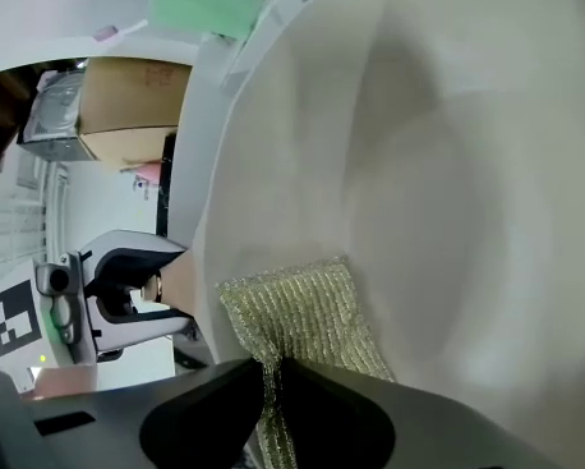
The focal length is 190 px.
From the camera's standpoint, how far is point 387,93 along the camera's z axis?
0.124m

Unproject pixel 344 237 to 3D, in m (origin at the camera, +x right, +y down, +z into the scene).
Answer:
(0.038, 0.001, 0.143)

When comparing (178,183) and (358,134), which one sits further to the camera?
(178,183)

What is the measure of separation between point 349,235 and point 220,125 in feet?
0.661

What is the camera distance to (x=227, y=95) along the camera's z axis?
8.51 inches

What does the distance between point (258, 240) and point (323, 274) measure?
0.049m

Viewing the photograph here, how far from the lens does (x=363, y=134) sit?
13.9cm

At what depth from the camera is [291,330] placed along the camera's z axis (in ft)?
0.345

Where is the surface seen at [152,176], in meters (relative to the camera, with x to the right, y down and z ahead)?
(-0.638, -0.286, 0.767)

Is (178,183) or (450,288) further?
(178,183)

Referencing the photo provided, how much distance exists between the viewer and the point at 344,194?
0.471ft

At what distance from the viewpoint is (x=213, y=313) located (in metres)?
0.114

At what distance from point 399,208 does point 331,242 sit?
0.054 metres

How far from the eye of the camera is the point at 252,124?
0.125 m

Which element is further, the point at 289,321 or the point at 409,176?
the point at 409,176

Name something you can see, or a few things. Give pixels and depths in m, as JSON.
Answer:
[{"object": "scrubber", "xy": [305, 316], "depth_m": 0.109}]

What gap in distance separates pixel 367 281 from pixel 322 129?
115 millimetres

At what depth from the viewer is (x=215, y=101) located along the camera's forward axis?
0.211 m
